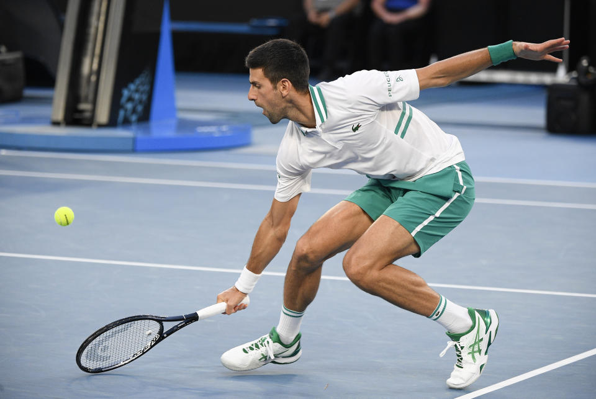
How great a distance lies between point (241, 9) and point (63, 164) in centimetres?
2168

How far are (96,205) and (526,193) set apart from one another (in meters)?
3.67

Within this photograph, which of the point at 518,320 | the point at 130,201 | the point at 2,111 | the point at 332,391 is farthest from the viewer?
the point at 2,111

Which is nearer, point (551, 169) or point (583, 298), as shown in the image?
point (583, 298)

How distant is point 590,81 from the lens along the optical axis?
70.3 ft

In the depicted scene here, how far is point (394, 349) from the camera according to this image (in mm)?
8031

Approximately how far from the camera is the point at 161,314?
29.0 ft

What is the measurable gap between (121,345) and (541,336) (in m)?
2.12

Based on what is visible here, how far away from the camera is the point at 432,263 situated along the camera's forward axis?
10930 mm

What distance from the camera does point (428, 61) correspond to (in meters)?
32.5

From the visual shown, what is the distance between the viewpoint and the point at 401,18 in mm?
31219

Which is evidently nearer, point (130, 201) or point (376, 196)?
point (376, 196)

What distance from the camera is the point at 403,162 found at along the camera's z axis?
7.33 metres

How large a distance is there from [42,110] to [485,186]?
8.82 m

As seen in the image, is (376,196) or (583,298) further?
(583,298)

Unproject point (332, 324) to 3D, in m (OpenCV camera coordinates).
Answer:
(0.16, 0.58, 8.68)

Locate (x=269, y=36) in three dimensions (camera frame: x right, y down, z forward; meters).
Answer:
(-0.52, -3.02, 34.78)

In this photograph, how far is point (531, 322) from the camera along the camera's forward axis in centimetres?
880

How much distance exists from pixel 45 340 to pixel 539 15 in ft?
68.5

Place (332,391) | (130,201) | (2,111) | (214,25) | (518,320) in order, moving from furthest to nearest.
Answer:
(214,25)
(2,111)
(130,201)
(518,320)
(332,391)

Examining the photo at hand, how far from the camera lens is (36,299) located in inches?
362

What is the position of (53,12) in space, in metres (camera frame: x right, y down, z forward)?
(-3.56, -2.73, 27.25)

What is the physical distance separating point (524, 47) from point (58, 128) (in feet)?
40.9
